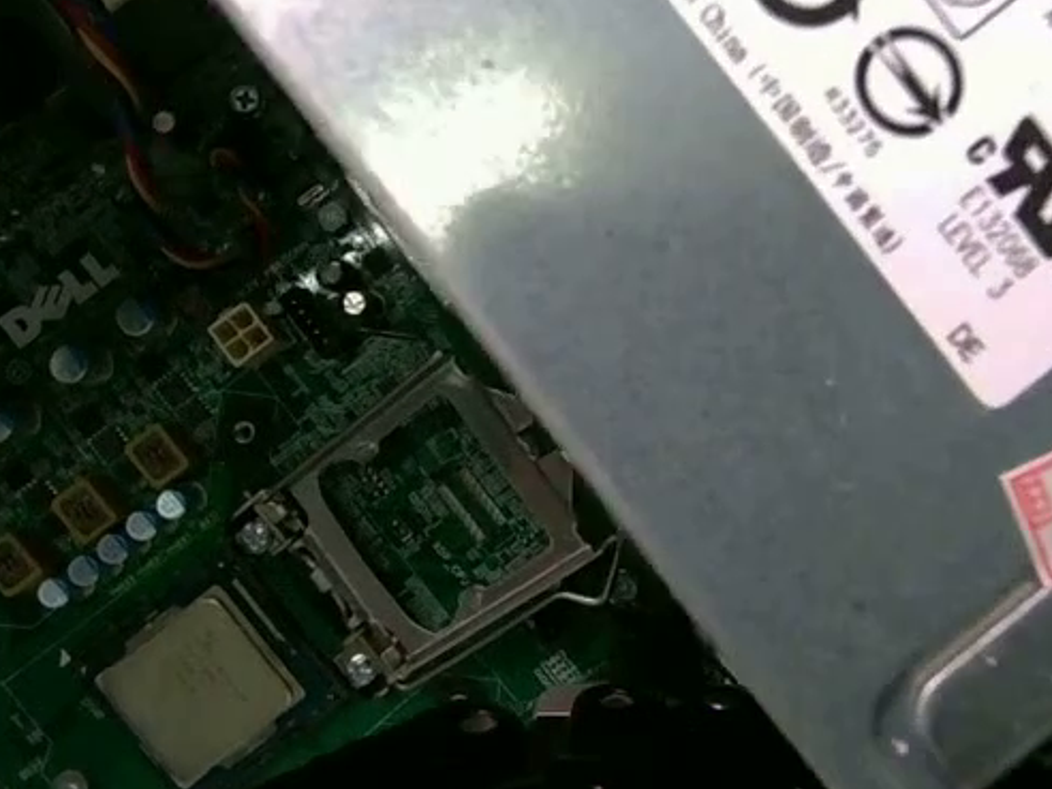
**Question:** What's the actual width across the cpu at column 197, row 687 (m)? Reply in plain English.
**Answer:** The true width of the cpu at column 197, row 687 is 0.033 m.

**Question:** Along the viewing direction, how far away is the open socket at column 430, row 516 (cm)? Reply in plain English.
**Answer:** Relative to the camera, the open socket at column 430, row 516 sits at a depth of 18.4 cm.

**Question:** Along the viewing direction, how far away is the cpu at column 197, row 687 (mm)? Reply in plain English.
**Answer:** The z-distance from the camera to the cpu at column 197, row 687 is 175 mm.

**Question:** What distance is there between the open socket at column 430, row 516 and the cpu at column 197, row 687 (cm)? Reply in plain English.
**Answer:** The distance of the open socket at column 430, row 516 from the cpu at column 197, row 687 is about 5.9 cm.

